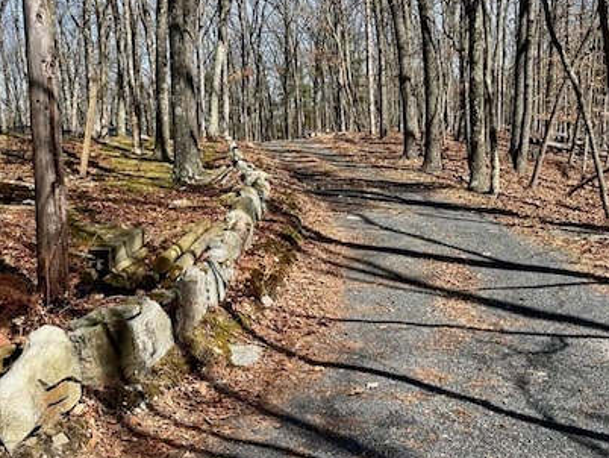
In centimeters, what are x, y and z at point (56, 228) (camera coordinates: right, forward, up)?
(-199, 482, 1)

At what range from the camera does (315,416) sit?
14.1ft

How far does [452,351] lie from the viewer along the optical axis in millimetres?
5410

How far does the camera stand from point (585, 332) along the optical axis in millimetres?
5694

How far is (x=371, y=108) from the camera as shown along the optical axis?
25156mm

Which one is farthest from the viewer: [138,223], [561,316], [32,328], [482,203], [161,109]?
[161,109]

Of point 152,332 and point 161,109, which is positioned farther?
point 161,109

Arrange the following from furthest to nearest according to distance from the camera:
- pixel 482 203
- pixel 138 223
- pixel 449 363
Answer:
pixel 482 203, pixel 138 223, pixel 449 363

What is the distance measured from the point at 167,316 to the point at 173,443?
1187 millimetres

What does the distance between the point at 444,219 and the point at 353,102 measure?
79.6 ft

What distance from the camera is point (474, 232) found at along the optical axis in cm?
946

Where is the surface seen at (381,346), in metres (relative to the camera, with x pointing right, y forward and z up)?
(0.70, 5.58, -1.07)

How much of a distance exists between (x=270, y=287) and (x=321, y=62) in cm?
3310

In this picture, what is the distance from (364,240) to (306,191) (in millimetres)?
3908

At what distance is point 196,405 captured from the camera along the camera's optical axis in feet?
14.8

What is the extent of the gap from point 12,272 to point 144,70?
3764 centimetres

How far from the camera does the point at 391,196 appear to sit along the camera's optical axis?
12.2 m

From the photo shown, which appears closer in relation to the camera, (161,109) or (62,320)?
(62,320)

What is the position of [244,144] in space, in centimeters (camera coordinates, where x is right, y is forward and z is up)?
(-212, 2109, 300)

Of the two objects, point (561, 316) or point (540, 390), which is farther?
point (561, 316)

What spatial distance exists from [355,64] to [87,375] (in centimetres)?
3787

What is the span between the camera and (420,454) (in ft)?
12.4

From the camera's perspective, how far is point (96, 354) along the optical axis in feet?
13.7
